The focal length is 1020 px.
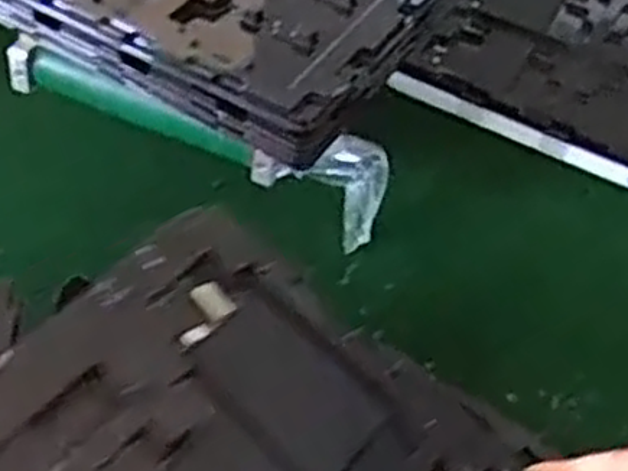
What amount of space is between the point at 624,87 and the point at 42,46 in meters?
0.533

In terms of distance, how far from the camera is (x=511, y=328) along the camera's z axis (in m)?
0.846

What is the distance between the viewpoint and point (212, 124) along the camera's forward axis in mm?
666

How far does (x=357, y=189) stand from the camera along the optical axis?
0.796 m

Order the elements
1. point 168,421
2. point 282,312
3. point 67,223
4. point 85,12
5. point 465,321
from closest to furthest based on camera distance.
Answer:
point 168,421 < point 282,312 < point 85,12 < point 67,223 < point 465,321

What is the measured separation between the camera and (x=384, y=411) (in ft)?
1.080

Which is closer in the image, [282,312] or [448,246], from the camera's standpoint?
[282,312]

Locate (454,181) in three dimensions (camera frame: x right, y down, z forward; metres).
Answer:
(0.119, -0.047, 0.878)

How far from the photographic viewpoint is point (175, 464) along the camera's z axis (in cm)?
29.8

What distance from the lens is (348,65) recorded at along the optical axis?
0.671 meters

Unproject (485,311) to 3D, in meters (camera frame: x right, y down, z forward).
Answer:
(0.141, 0.061, 0.856)

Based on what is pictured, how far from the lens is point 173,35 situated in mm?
677

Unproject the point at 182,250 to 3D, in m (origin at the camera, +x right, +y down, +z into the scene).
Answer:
(-0.044, 0.005, 0.338)

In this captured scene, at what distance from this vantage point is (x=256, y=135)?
64.6 centimetres

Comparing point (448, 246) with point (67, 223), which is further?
point (448, 246)

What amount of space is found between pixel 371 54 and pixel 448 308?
0.273 m

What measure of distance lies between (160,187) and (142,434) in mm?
528

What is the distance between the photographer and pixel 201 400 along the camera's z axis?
0.314 meters

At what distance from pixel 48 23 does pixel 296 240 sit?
24.3cm

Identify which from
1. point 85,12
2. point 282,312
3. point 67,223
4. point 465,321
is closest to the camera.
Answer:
point 282,312

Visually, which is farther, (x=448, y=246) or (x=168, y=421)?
(x=448, y=246)

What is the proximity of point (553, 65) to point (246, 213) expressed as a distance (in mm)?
349

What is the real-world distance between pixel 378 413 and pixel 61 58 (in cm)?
47.4
